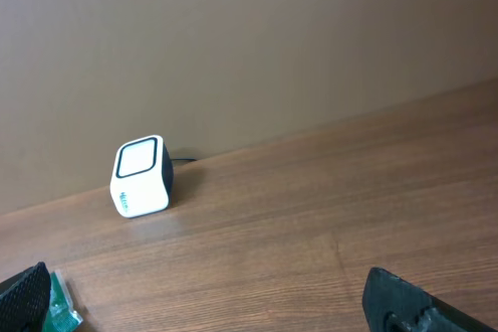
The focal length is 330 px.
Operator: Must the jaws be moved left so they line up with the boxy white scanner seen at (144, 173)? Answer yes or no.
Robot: Yes
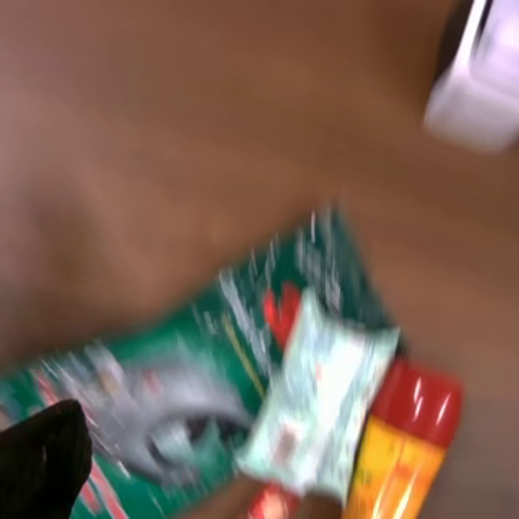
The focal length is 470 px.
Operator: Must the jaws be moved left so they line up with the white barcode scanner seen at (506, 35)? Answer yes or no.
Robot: No
